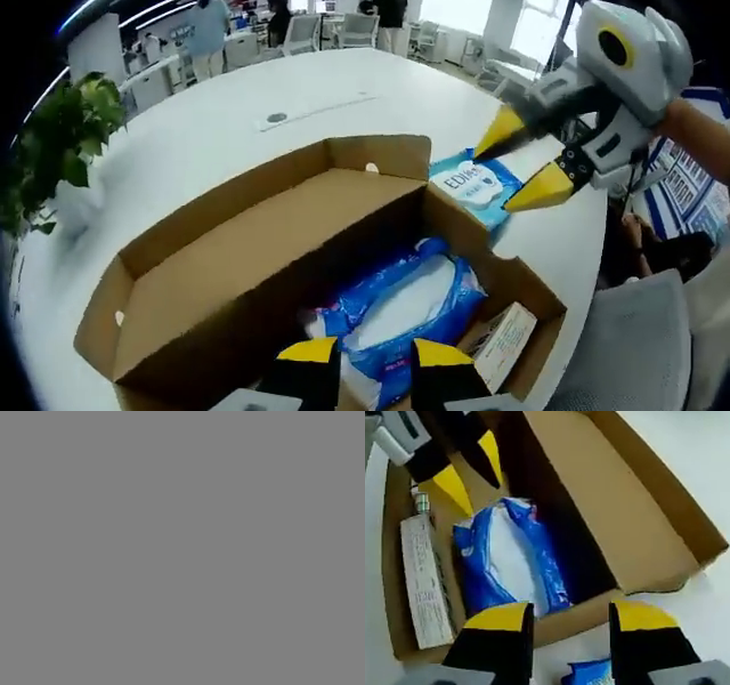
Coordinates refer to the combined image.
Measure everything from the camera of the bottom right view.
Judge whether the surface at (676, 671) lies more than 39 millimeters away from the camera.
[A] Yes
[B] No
A
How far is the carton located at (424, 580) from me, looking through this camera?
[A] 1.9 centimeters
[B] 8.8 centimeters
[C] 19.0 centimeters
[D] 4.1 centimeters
C
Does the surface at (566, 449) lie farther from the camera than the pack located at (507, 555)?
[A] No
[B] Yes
B
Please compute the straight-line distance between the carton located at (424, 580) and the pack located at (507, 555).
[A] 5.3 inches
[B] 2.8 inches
B
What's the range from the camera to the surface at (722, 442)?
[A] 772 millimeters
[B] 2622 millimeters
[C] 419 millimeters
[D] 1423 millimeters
C
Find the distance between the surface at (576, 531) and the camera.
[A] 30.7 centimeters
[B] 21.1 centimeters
B
